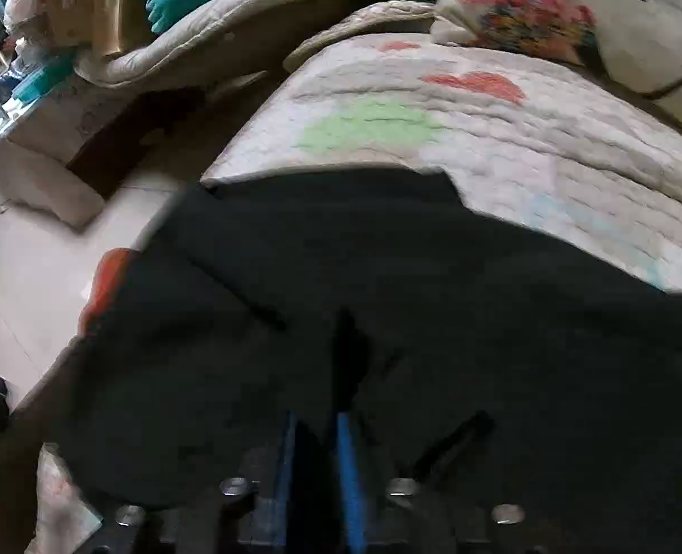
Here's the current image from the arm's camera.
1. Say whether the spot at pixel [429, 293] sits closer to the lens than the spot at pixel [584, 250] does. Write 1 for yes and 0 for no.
1
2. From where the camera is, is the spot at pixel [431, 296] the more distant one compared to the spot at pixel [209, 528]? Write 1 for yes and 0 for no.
1
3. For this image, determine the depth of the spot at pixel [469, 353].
Close to 12.4 cm.
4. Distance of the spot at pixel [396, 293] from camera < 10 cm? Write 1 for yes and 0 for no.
0
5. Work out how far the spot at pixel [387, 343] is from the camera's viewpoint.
I'd estimate 13.1 cm.
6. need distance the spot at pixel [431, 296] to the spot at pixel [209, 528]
About 11.3 cm apart.
